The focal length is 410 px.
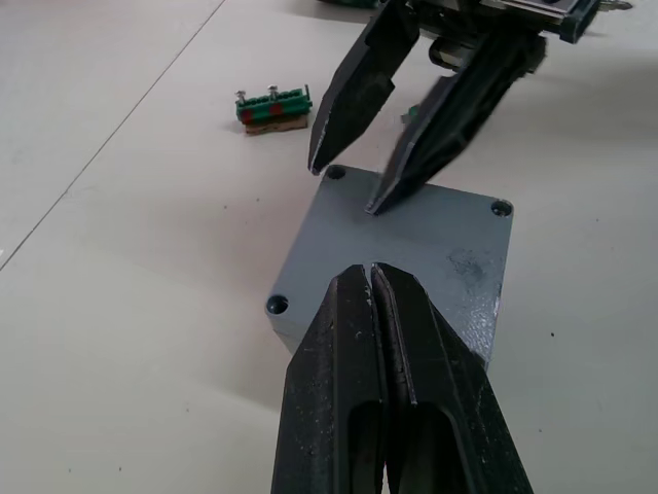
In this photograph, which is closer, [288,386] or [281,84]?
[288,386]

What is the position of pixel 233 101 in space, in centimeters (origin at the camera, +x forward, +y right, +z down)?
(29.0, -7.0, -10.3)

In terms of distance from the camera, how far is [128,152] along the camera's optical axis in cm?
27.9

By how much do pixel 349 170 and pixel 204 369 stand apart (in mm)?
113

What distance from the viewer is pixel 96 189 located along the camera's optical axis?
0.263 meters

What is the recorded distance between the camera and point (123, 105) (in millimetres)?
306

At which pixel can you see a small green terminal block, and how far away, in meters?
(273, 105), 0.258 meters

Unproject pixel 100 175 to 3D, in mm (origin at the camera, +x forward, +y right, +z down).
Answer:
(270, -156, -47)

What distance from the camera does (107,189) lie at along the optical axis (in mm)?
262

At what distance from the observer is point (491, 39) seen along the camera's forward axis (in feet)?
0.435

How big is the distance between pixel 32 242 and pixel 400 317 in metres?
0.265

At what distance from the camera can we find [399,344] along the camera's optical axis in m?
0.065

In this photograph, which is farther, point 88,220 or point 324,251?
point 88,220

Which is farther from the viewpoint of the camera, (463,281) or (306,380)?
(463,281)

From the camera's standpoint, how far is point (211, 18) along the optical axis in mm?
357

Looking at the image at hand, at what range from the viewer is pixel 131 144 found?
28.2 cm

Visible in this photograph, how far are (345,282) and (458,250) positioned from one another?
0.076 metres

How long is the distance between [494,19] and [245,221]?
0.155 m
